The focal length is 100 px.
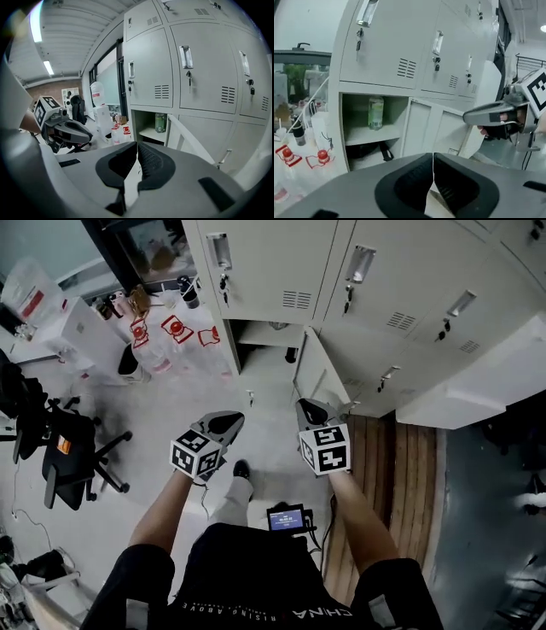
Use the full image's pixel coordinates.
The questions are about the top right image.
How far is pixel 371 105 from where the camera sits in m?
0.492

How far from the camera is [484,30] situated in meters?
0.521

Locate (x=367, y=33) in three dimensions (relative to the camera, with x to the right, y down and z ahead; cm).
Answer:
(-14.0, -22.3, 26.1)

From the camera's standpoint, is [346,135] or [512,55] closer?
[346,135]

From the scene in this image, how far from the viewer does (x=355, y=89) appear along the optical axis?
0.310 meters

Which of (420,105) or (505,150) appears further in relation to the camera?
(505,150)

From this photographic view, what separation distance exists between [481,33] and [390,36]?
2.296ft

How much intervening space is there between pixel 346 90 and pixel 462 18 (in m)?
0.654

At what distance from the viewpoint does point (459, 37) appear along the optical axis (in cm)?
42.9

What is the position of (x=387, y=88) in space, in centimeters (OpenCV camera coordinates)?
(-8.2, -7.1, 35.8)

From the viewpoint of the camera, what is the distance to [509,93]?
5.82 inches

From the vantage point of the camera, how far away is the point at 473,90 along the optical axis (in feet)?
2.207

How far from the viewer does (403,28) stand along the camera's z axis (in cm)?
30.2

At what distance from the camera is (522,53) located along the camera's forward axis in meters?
3.052

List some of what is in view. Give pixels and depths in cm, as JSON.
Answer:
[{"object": "green bottle", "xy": [375, 112], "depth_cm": 50.1}]

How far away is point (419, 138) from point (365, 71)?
334 millimetres

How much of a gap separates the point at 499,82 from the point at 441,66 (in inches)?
38.04

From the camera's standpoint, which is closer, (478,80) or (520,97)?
(520,97)
